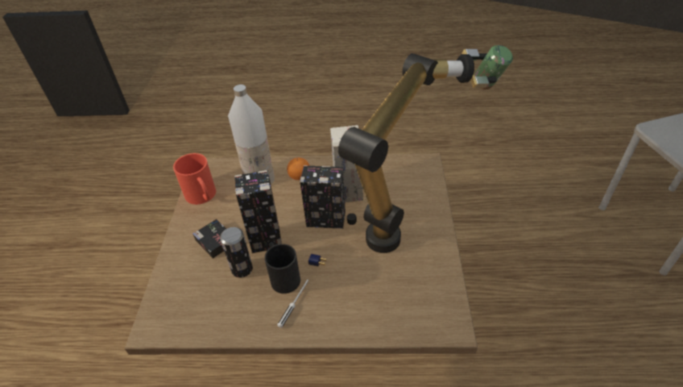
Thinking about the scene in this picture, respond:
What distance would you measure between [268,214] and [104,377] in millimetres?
1107

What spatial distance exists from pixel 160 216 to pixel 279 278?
1420 mm

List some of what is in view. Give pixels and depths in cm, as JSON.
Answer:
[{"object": "jar", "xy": [494, 64], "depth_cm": 130.6}, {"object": "box", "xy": [323, 196], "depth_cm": 119.8}, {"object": "mug", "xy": [197, 182], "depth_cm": 131.3}, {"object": "screwdriver", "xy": [289, 309], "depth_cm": 109.7}]

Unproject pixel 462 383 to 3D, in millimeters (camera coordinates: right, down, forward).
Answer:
(421, 659, 1685)

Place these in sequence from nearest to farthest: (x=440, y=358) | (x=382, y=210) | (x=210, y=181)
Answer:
1. (x=382, y=210)
2. (x=210, y=181)
3. (x=440, y=358)

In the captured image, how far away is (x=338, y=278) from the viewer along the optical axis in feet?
3.83

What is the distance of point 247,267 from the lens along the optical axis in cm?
116.3

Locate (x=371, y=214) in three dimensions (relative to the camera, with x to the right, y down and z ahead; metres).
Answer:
(0.072, 0.049, 1.157)

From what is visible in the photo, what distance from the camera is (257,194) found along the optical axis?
109.7 centimetres

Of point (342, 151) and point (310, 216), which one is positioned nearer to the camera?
point (342, 151)

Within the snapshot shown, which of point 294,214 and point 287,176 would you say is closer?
point 294,214

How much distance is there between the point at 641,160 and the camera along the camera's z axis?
8.034 ft

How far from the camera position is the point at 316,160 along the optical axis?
1.48m

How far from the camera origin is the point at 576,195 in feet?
7.54

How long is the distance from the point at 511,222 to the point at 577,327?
540 mm

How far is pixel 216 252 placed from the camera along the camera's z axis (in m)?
1.22

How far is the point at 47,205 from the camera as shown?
7.896ft

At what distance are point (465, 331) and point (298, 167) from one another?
2.067 feet
